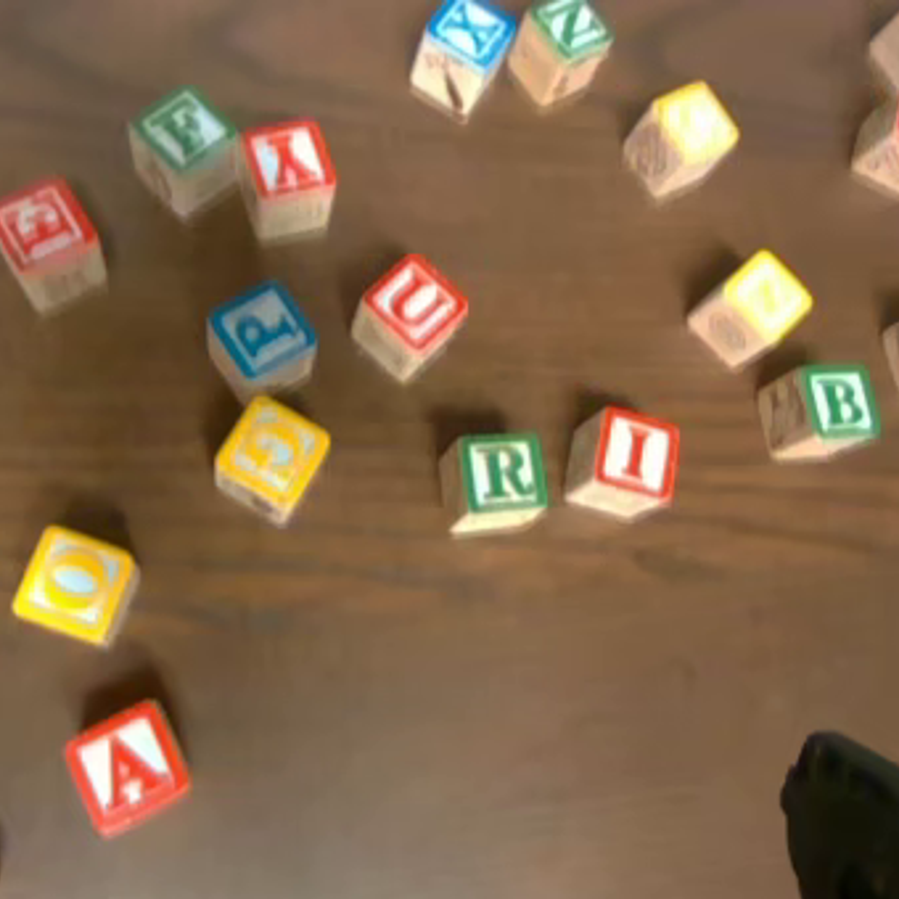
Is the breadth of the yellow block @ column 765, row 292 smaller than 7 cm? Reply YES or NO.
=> YES.
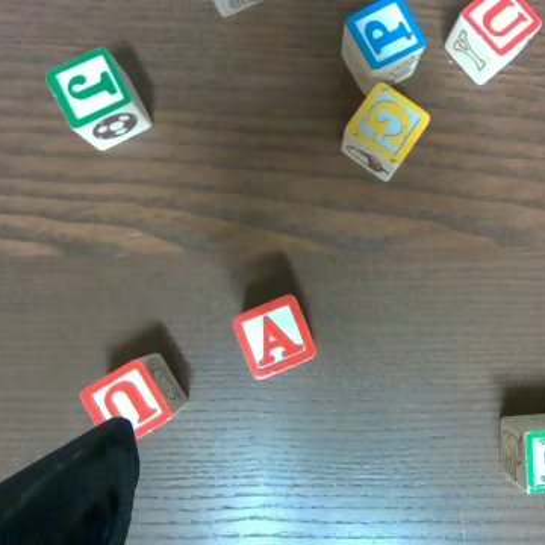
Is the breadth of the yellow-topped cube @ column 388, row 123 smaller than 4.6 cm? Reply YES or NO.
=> YES.
